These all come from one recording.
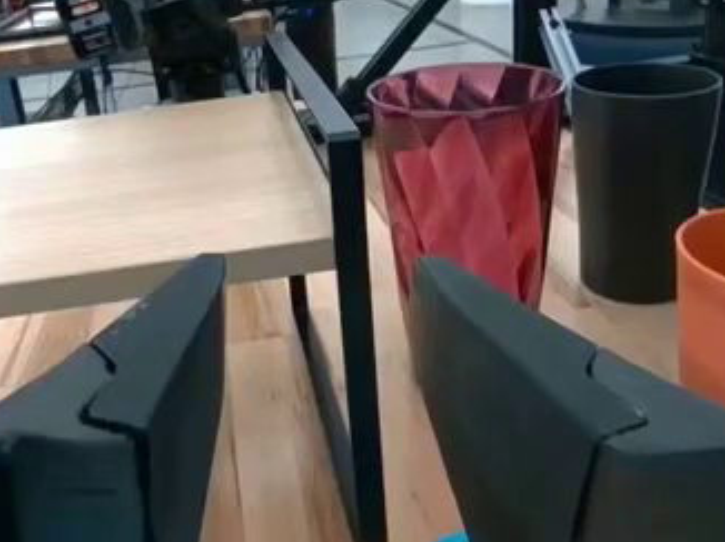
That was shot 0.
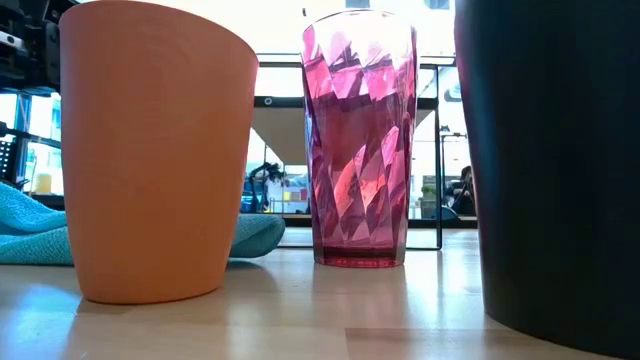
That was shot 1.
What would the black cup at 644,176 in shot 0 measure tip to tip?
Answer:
~14.2 centimetres
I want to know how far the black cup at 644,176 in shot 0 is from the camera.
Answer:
~39.4 centimetres
